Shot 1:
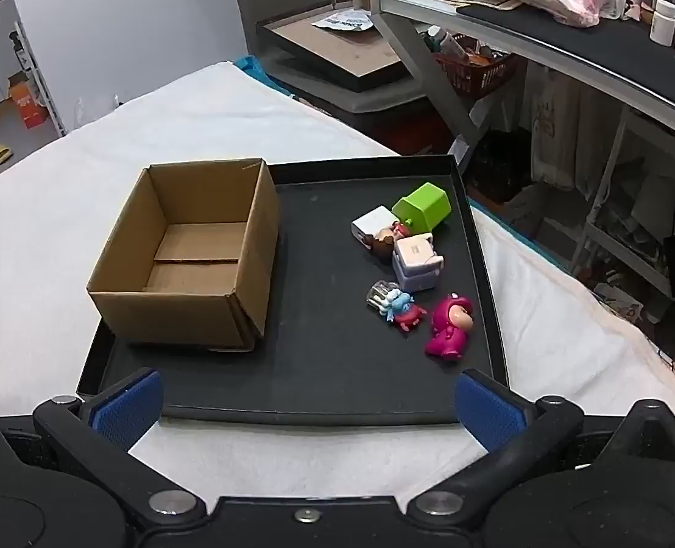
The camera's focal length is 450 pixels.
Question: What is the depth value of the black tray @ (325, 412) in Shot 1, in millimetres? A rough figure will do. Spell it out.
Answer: Three hundred sixty-nine millimetres

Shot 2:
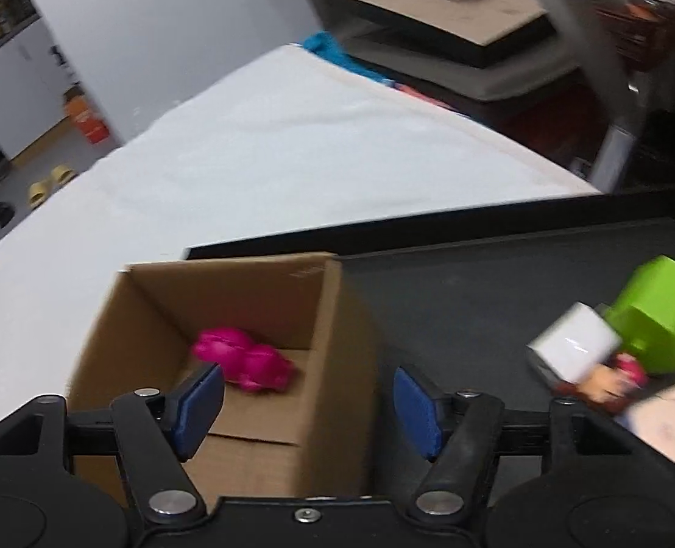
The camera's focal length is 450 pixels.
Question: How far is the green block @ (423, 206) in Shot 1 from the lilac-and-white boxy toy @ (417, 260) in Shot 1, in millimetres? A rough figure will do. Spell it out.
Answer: Sixty-eight millimetres

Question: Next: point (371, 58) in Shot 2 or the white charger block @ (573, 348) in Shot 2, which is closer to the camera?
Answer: The white charger block @ (573, 348) in Shot 2

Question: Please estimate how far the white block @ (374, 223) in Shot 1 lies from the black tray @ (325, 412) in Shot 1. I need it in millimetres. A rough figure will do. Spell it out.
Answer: Two hundred fourteen millimetres

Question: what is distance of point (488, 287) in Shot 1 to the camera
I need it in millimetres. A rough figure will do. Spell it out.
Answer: Four hundred fourteen millimetres

